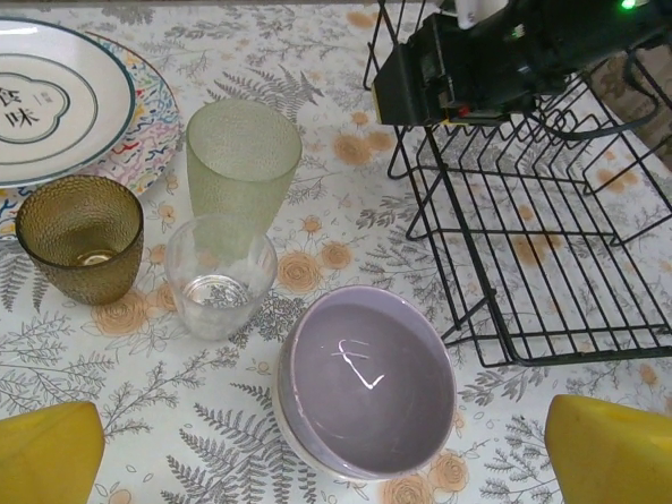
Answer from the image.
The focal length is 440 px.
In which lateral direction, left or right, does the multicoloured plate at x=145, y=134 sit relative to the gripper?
left

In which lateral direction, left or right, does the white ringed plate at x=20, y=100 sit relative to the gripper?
left

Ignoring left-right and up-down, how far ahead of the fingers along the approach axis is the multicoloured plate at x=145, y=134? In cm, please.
34.6 cm

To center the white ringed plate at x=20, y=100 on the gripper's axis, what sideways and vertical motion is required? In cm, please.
26.0 cm left, 3.0 cm up

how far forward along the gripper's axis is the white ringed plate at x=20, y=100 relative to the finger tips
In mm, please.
337 mm

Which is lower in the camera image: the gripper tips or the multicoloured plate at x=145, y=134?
the gripper tips

